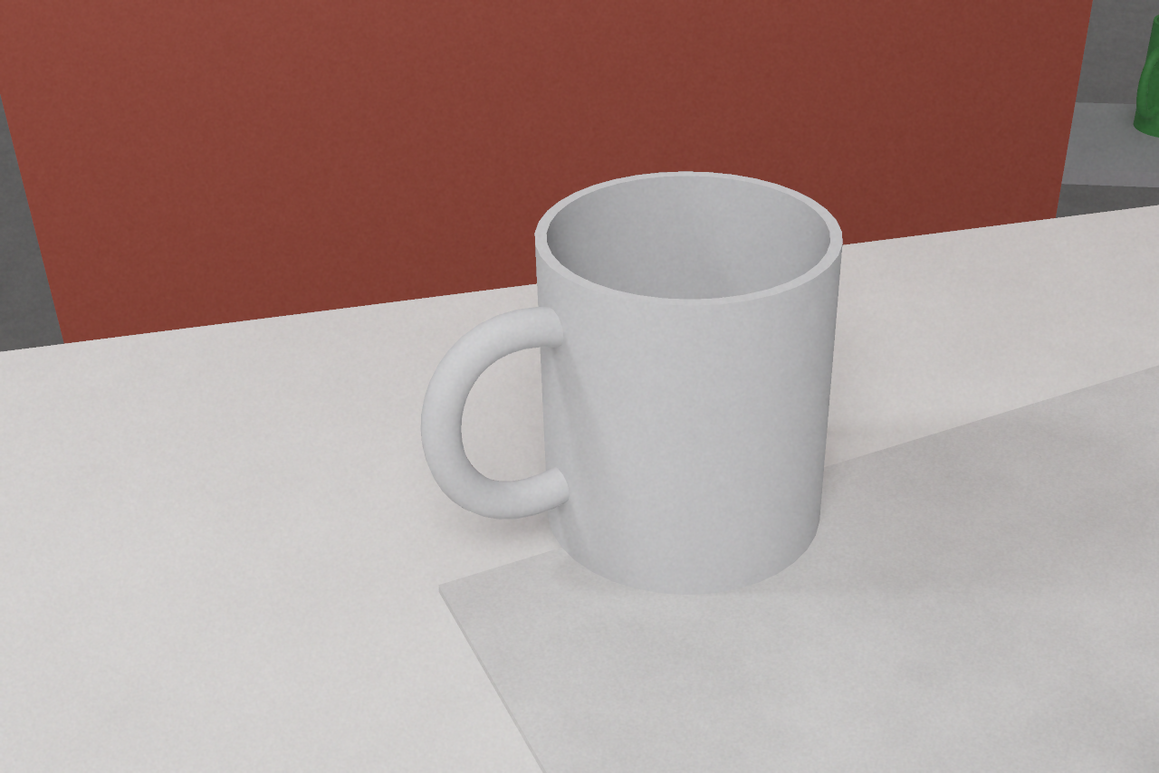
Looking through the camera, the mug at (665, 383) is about 12.9 inches away.
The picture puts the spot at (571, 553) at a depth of 14.8 inches.
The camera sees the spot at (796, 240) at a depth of 14.6 inches.
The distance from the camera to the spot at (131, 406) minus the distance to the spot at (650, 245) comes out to 2.4 inches.
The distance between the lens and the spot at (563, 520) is 14.7 inches.
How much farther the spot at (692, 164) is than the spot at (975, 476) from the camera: 13.7 inches.
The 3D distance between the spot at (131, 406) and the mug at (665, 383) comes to 8.2 inches.
